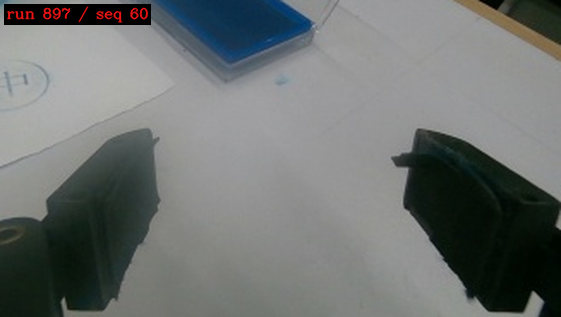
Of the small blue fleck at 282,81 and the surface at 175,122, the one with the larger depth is the small blue fleck at 282,81.
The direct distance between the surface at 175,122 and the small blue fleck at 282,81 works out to three inches.
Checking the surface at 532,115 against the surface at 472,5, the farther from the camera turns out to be the surface at 472,5.
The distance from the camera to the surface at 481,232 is three inches.
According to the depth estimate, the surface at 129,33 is nine inches from the camera.
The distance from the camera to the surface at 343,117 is nine inches.
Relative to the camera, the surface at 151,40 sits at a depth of nine inches.
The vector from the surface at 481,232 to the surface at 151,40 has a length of nine inches.
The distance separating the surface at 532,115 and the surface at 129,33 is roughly twelve inches.
